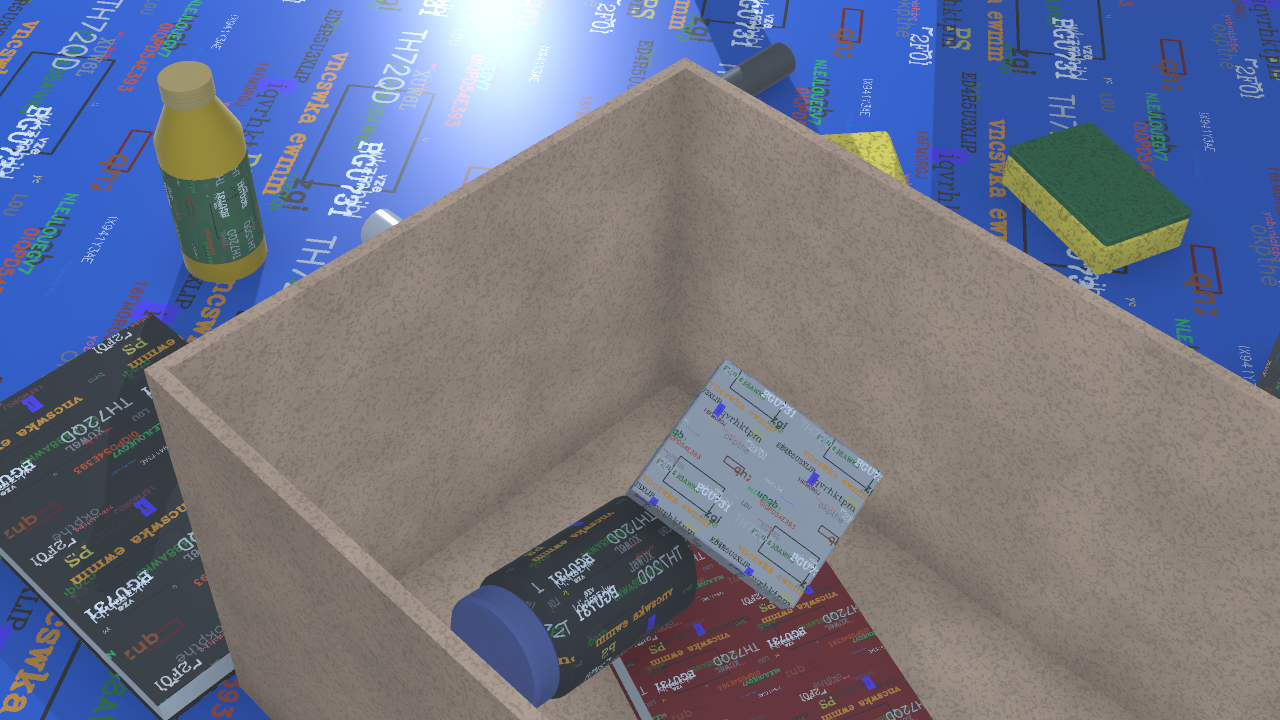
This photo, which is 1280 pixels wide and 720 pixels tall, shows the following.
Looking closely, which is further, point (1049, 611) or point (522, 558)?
point (1049, 611)

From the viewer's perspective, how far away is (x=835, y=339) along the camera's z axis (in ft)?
2.504

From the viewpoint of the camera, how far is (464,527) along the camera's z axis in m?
0.813

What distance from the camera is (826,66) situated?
1123mm

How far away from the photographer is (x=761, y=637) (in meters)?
0.743

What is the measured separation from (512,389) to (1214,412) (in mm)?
334

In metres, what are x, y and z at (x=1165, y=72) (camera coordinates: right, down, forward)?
(0.380, -0.208, 1.125)

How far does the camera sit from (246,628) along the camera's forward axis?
684mm

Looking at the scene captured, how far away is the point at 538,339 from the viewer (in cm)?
77.0

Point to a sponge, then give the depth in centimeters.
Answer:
(1095, 197), 97.6 centimeters

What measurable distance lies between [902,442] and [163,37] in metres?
0.664

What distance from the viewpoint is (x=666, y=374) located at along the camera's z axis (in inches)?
34.83

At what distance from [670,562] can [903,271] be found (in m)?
0.169

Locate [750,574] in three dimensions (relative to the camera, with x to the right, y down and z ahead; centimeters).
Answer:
(4.9, 9.5, 69.0)

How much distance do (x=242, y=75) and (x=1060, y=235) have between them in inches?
22.64

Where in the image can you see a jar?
(578, 600)

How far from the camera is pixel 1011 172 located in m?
1.016

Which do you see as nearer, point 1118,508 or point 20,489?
point 1118,508

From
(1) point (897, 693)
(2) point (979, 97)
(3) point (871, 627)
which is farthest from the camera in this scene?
(2) point (979, 97)
